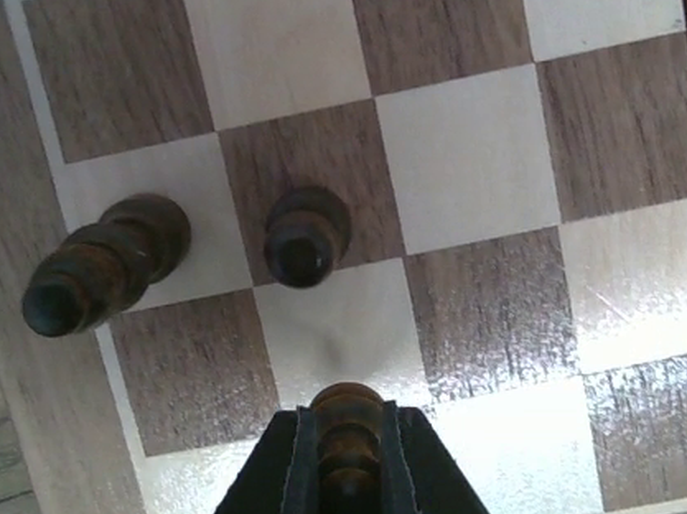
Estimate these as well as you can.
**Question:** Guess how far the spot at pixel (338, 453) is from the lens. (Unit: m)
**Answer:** 0.092 m

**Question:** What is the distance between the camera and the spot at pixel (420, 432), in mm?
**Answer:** 83 mm

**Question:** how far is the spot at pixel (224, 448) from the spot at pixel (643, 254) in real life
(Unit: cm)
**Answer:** 9.1 cm

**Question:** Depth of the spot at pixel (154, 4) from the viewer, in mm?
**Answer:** 115 mm

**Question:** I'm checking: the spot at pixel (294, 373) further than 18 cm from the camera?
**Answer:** no

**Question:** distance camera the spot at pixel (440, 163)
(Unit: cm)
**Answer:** 12.0 cm

